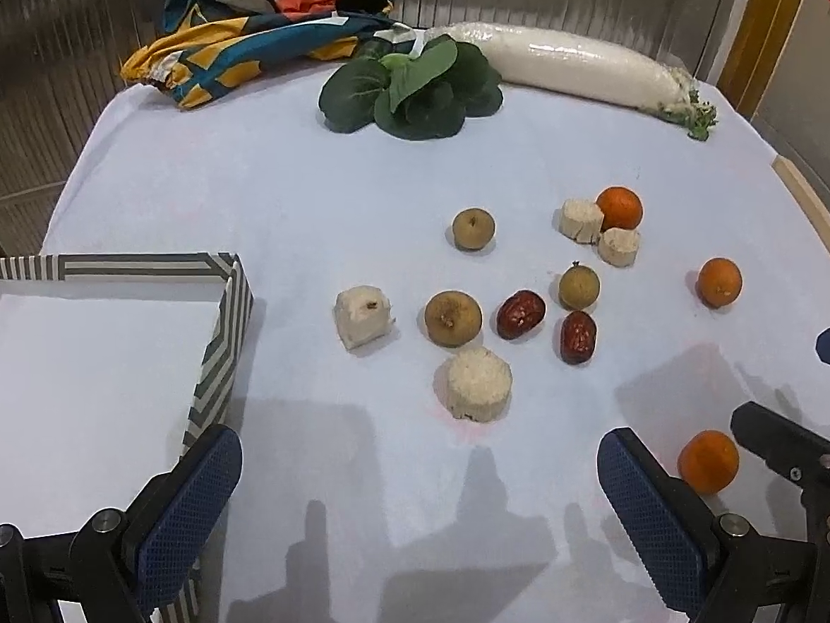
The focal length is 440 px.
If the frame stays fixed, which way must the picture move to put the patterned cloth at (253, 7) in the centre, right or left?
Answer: Right.
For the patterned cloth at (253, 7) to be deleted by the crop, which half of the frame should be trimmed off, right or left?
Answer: Left.
